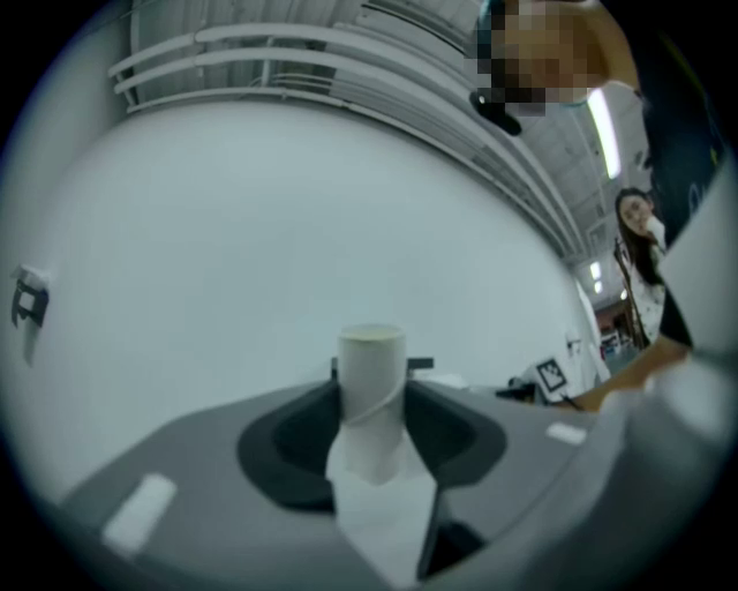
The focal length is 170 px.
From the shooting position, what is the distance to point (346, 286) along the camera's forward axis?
1.291 ft

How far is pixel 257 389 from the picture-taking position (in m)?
0.25

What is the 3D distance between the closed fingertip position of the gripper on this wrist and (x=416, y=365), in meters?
0.19

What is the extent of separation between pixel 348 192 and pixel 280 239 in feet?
0.96

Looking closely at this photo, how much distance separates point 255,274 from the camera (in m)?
0.33

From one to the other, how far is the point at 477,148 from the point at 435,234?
130.1 cm

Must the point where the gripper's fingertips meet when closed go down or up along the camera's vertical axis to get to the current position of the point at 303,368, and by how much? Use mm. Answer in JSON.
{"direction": "down", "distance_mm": 84}

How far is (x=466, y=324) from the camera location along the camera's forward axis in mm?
493

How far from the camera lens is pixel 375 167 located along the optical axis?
0.65 meters

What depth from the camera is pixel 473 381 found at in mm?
425

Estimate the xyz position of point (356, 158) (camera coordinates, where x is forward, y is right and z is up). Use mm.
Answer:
(637, -62, 589)

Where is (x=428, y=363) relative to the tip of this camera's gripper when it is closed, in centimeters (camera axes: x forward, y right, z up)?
(17.2, 9.1, -6.4)

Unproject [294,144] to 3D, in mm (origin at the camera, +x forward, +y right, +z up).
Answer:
(541, -309, 608)

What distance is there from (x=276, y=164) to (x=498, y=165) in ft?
6.00

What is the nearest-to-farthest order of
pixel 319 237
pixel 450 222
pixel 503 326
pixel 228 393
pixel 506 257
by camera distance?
pixel 228 393 < pixel 319 237 < pixel 503 326 < pixel 450 222 < pixel 506 257

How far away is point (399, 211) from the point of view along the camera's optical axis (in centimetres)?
57.8

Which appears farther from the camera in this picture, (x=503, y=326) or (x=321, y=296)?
(x=503, y=326)

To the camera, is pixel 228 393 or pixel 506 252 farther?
pixel 506 252

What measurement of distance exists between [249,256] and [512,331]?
2.995 feet

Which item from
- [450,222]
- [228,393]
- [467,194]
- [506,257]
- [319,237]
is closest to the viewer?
[228,393]

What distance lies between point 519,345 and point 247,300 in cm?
92.6

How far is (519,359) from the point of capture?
0.55 metres

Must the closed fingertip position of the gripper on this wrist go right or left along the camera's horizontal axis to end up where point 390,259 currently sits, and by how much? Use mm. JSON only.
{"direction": "right", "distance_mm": 45}

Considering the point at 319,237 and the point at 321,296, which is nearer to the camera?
the point at 321,296

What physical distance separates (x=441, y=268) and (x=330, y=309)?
38.2 centimetres

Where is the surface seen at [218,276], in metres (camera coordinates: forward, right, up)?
(0.292, -0.317, 0.039)

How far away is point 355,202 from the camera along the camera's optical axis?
0.52 meters
